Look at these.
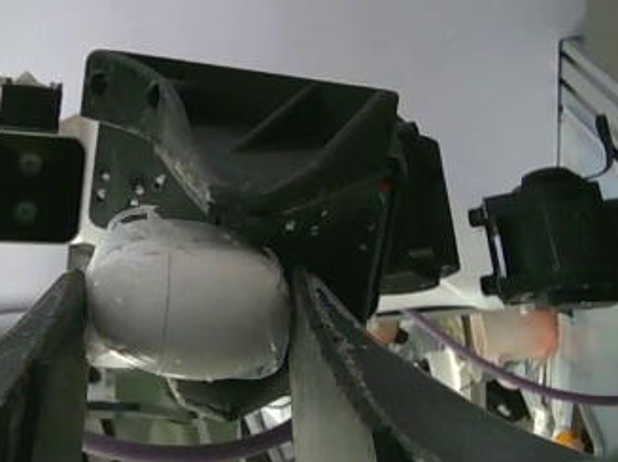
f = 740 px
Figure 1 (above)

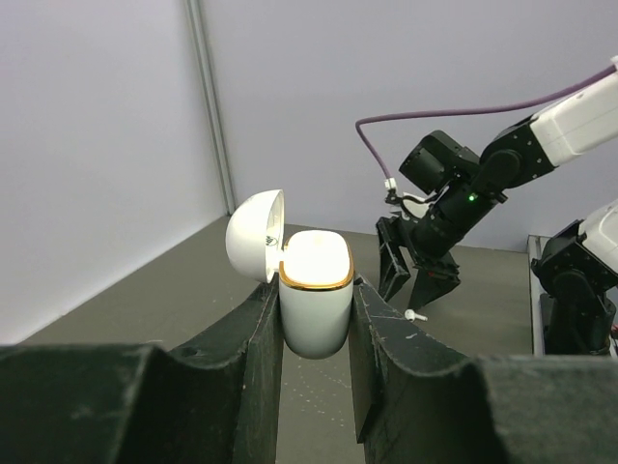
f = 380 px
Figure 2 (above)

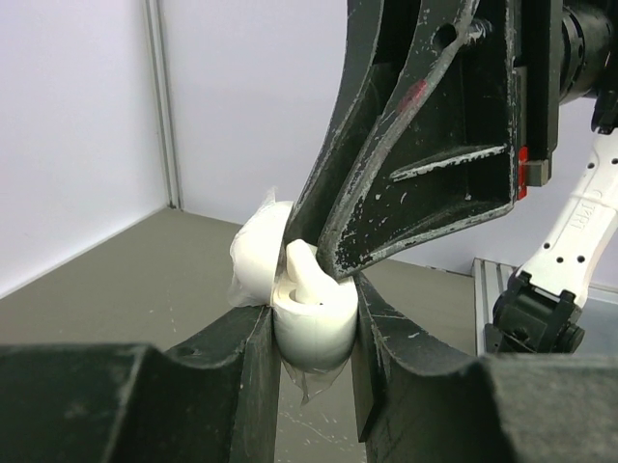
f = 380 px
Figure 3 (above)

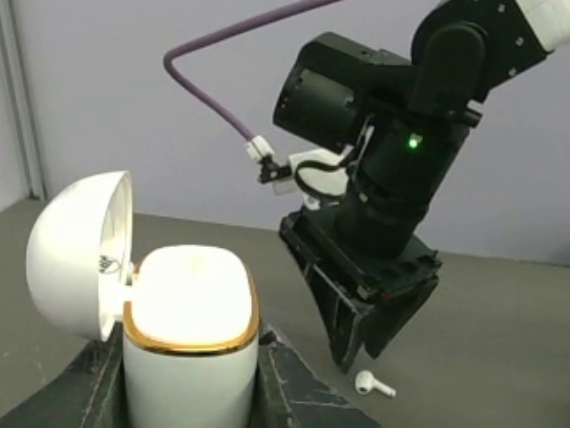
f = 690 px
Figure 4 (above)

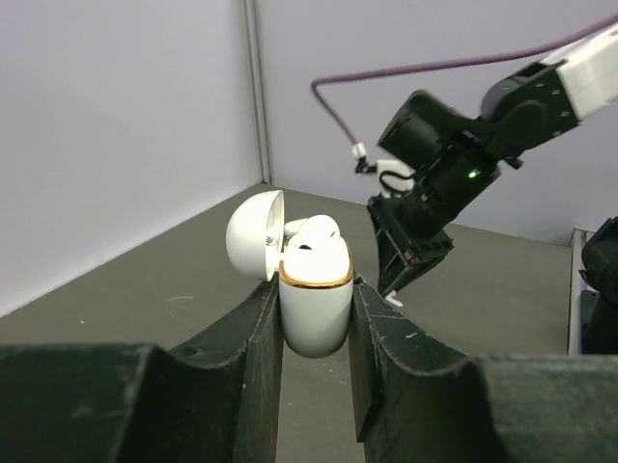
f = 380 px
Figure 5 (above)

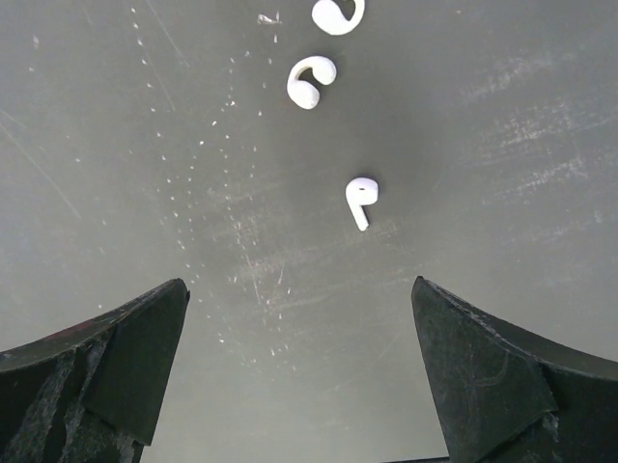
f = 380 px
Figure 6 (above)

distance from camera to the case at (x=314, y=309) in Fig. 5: 4 inches.
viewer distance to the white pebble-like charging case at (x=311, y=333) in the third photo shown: 4 inches.
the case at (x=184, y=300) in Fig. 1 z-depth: 5 inches.
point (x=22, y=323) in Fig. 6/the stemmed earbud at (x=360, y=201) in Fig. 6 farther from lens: Point (x=22, y=323) in Fig. 6.
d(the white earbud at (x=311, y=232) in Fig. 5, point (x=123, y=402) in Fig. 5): 4 inches.
